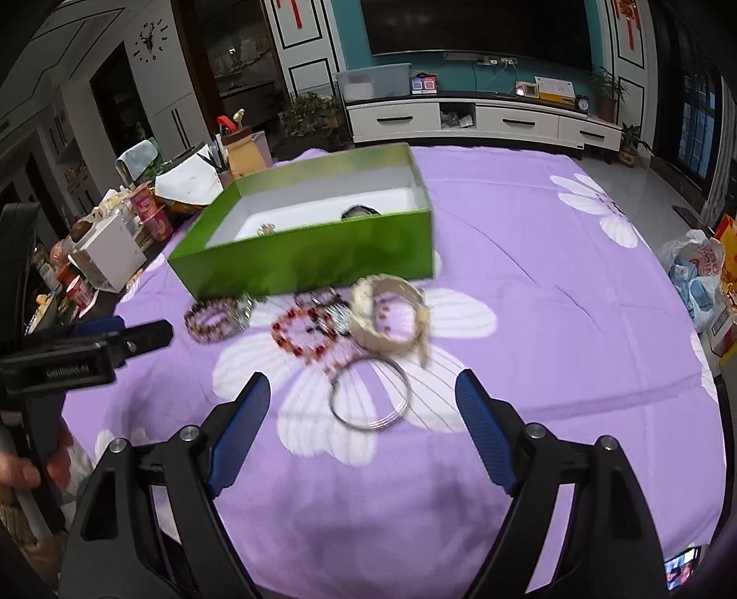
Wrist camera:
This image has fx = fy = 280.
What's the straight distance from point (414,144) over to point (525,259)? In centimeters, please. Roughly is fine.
176

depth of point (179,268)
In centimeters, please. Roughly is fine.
26

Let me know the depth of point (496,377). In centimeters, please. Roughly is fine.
18

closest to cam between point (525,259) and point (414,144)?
point (525,259)

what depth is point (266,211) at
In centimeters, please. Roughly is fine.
43

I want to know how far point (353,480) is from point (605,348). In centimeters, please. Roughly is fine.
22

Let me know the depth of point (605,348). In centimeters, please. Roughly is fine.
17

